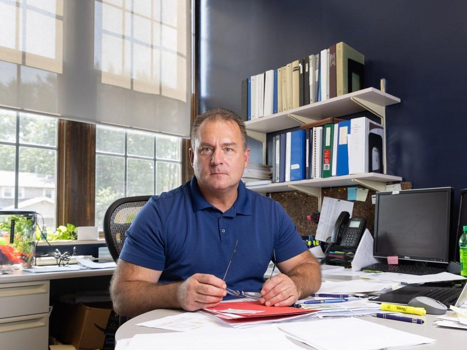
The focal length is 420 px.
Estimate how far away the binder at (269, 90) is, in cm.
271.5
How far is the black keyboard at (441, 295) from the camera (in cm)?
114.4
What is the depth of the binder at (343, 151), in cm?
224.4
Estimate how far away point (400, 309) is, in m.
1.006
